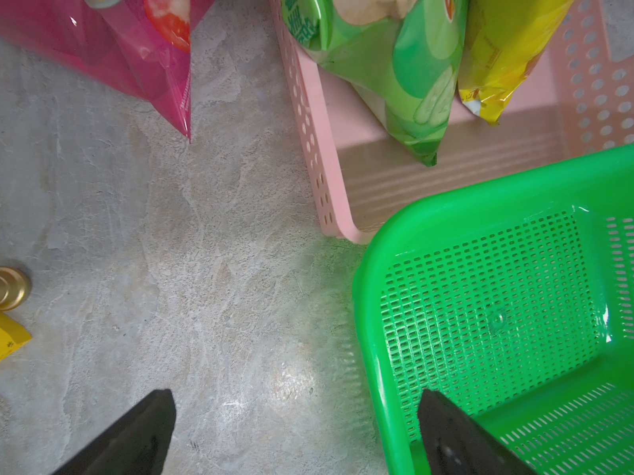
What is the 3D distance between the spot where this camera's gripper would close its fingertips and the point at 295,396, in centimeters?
16.4

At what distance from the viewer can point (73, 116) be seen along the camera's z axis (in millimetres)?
197

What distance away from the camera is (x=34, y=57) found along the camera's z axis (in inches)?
7.53

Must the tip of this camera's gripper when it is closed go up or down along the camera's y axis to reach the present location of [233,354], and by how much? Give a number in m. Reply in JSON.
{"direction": "down", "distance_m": 0.041}

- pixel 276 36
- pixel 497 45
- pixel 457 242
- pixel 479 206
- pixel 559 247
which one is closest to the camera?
pixel 479 206

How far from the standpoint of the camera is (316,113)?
0.164 meters

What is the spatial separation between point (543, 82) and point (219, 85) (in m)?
0.360

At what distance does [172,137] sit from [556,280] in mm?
418

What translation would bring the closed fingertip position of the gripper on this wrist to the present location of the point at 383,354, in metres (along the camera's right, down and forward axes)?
(0.045, 0.011, 0.063)

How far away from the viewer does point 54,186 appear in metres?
0.191

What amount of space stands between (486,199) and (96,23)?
24.2 cm

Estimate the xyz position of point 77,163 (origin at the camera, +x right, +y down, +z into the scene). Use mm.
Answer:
(-187, -54, 196)

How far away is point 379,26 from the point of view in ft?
0.422

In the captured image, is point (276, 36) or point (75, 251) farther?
point (276, 36)

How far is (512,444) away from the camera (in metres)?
0.253

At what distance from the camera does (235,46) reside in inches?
9.15

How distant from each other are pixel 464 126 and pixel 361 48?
0.662 ft

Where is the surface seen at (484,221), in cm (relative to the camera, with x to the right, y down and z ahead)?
(17.0, -1.5, 28.6)

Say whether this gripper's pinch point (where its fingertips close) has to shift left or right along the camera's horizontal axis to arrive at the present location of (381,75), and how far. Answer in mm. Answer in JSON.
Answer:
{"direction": "right", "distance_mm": 43}

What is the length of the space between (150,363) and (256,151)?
0.614ft

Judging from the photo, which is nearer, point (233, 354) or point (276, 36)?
point (233, 354)

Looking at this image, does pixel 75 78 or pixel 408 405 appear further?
pixel 408 405

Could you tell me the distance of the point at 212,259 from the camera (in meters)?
0.220

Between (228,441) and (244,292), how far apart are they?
11.9 cm

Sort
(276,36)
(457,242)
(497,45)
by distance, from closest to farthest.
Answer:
(497,45), (276,36), (457,242)

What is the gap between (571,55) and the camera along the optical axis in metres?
0.314

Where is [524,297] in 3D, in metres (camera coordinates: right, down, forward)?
(0.224, 0.062, 0.302)
